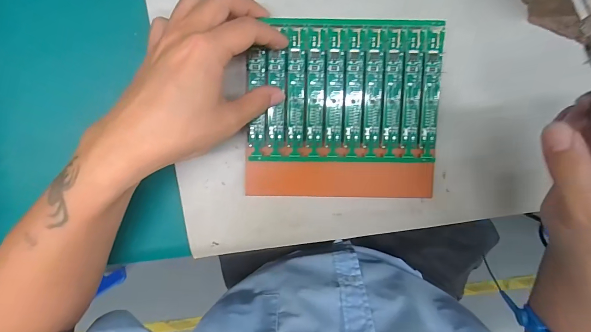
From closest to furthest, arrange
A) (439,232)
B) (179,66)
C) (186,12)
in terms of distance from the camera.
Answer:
1. (179,66)
2. (186,12)
3. (439,232)

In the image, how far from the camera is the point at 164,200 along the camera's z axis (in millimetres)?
313

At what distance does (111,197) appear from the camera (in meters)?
0.214

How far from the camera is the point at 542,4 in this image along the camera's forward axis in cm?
28.1

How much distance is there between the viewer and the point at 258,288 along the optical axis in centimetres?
38.7

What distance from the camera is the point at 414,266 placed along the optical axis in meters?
0.504

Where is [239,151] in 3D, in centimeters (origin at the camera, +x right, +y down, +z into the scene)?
(-5.1, -1.4, 29.6)

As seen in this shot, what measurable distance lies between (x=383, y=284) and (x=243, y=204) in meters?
0.202

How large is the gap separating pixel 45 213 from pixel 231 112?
0.144m

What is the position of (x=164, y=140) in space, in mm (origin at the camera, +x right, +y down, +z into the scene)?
(-85, -16, 208)

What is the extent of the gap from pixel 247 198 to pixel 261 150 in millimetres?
48

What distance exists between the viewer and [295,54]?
275 millimetres

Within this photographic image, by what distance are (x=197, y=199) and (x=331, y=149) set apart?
131 millimetres

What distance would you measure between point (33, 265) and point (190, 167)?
132 millimetres

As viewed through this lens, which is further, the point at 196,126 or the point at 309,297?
the point at 309,297

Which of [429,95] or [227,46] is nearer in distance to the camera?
[227,46]

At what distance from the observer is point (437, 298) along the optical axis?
406mm

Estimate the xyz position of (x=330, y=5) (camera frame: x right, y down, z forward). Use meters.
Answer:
(0.030, -0.142, 0.285)

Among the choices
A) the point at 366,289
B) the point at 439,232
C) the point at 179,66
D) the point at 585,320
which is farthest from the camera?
the point at 439,232

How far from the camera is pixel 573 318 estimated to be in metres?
0.282

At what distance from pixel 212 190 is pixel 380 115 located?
6.53 inches

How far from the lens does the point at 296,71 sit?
278 millimetres
